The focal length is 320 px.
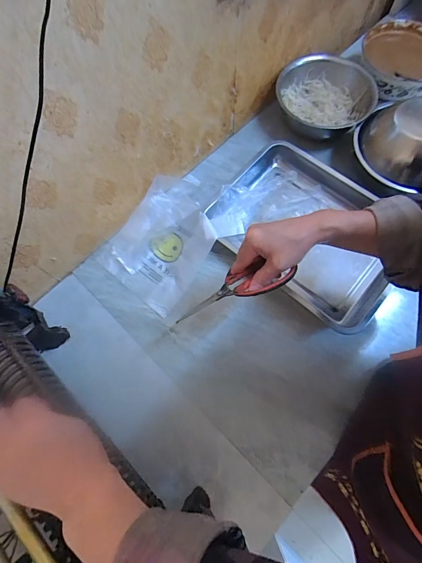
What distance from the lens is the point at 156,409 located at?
0.586m

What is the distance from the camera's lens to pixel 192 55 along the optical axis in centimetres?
54.6

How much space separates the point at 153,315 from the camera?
65.5 centimetres

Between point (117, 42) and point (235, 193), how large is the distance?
0.342m

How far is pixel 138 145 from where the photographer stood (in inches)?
23.36

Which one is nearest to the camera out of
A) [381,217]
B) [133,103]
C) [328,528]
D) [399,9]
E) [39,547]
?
[39,547]

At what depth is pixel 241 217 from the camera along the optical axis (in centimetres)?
67.2

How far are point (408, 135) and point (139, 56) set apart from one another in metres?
0.536

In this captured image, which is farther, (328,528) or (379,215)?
(328,528)

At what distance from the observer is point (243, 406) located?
594 mm

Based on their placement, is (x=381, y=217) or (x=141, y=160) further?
(x=141, y=160)

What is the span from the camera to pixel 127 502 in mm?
280

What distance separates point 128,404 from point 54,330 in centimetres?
19.8

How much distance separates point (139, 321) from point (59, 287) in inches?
7.45

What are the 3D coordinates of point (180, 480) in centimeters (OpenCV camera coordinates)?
(-5.2, 34.2, 55.1)

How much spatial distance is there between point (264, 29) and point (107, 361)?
0.727 meters

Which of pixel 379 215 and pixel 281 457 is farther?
pixel 281 457

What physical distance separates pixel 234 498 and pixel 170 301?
36.8 centimetres

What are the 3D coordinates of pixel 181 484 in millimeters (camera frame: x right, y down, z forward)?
(-50, 347, 548)

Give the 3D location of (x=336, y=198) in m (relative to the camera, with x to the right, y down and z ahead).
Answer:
(0.278, -0.183, 0.711)

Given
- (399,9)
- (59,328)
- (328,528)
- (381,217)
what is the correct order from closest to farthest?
(381,217)
(59,328)
(399,9)
(328,528)

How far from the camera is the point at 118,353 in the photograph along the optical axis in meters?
0.627

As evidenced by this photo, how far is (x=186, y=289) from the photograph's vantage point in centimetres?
66.1
